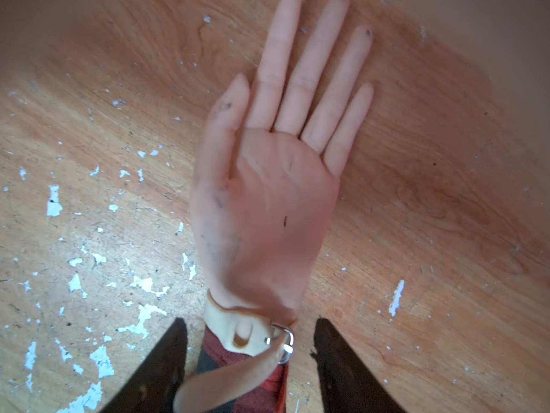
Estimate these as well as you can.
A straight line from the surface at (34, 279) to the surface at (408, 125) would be 280 mm long.
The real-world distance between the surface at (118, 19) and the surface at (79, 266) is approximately 151 mm.
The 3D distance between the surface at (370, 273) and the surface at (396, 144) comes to 91 mm.
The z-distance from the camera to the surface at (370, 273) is 187 mm.
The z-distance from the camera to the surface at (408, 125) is 175 mm.
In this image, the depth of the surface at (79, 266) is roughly 146 mm.
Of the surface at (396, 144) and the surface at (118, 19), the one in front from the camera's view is the surface at (118, 19).
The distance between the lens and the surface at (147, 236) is 152 mm.
